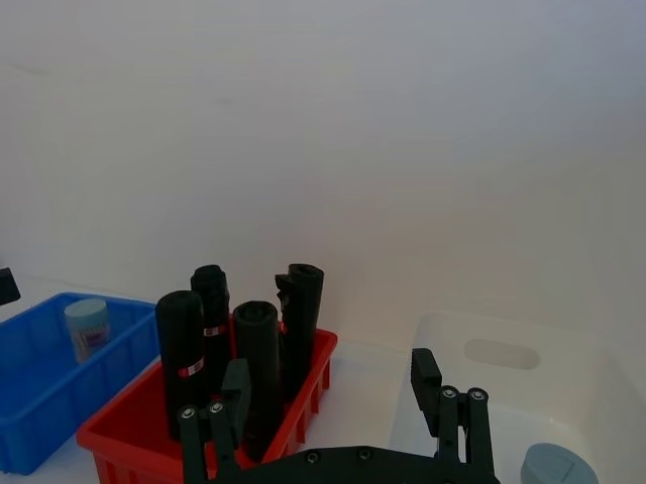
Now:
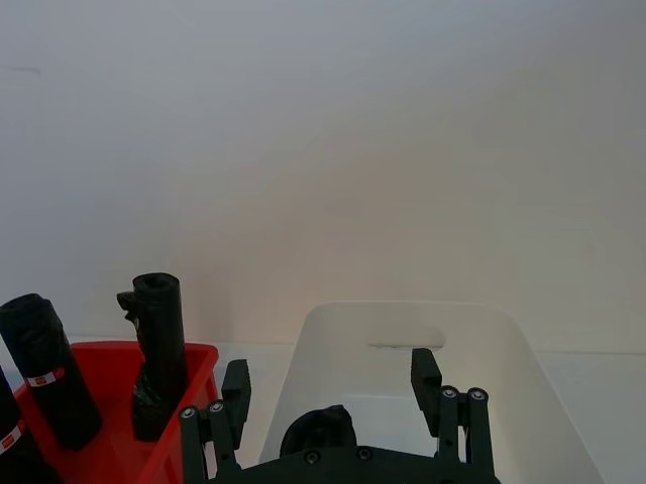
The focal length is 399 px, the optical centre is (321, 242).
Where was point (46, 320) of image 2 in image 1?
[222, 286]
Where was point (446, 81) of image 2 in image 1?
[565, 140]
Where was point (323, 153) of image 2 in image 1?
[447, 188]
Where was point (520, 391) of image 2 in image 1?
[608, 413]
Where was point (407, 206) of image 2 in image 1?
[514, 241]
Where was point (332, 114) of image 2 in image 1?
[461, 157]
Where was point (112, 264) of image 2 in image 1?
[250, 257]
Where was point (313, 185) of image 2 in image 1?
[433, 213]
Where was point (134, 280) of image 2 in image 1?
[290, 266]
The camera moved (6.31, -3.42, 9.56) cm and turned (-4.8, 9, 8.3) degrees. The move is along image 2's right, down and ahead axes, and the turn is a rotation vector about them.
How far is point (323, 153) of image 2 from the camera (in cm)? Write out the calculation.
In image 1: (447, 188)
Lens distortion: small
Corrected for the turn = (447, 188) rotated by (4.8, -9, -8.3) degrees = (371, 143)
Disparity in x = 371 - 323 = 48 px
Pixels from centre = 371 - 321 = 50 px
Depth = (focal length * move right - pixels from centre * move ahead) / disparity = (399 * 6.31 - 50 * 9.56) / 48 = (2517.69 - 478) / 48 = 2039.69 / 48 = 42.5 cm
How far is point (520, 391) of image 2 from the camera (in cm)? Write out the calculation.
In image 1: (608, 413)
Lens distortion: small
Corrected for the turn = (608, 413) rotated by (4.8, -9, -8.3) degrees = (532, 328)
Disparity in y = 328 - 391 = -63 px
Pixels from centre = 328 - 242 = 86 px
Depth = (focal length * move down - pixels from centre * move ahead) / disparity = (399 * (-3.42) - 86 * 9.56) / (-63) = (-1364.58 - 822.16) / (-63) = -2186.74 / (-63) = 34.7 cm
